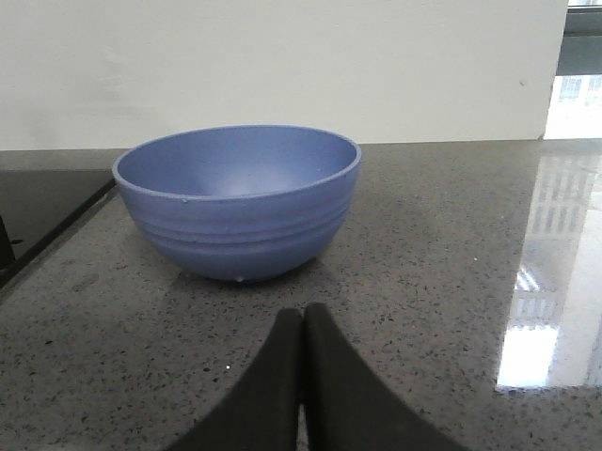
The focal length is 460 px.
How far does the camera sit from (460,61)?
1.740ft

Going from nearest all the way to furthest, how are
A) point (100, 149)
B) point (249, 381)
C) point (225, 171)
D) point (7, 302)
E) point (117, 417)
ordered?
point (249, 381) → point (117, 417) → point (7, 302) → point (225, 171) → point (100, 149)

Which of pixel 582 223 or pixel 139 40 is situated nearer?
pixel 582 223

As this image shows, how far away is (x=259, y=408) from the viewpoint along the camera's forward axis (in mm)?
71

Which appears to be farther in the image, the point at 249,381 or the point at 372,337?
the point at 372,337

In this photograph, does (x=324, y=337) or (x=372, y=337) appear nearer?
(x=324, y=337)

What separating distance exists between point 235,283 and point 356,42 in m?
0.350

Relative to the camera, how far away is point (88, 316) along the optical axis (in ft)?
0.855

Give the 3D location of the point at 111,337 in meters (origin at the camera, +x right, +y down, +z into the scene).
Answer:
(-0.101, 0.064, 0.243)

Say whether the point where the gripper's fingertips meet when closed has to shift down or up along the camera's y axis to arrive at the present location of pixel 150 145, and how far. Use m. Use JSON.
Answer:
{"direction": "up", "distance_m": 0.081}

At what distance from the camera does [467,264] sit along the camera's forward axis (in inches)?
11.87

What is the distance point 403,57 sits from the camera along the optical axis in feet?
1.736

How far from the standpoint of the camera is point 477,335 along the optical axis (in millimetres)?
237

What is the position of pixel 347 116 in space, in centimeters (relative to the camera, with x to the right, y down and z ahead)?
(5.2, -12.0, 55.7)

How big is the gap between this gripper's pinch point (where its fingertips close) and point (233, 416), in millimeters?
50

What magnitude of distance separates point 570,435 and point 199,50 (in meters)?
0.494

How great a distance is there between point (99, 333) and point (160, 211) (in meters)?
0.075

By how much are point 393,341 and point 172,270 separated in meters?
0.152

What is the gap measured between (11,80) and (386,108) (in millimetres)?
440

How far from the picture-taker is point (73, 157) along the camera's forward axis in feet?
1.775

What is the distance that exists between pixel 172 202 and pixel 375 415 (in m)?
0.176

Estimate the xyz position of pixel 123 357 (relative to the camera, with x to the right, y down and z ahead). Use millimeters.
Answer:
(-89, 70, 229)

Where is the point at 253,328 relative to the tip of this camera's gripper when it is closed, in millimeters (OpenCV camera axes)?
(-28, 28, 129)

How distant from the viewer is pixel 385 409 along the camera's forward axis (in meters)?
0.070

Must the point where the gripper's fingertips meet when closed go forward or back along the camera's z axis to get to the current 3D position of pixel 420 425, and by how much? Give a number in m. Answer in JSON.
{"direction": "back", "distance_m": 0.052}

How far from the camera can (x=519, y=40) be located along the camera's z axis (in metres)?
0.520

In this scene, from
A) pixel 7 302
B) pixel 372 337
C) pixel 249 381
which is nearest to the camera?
pixel 249 381
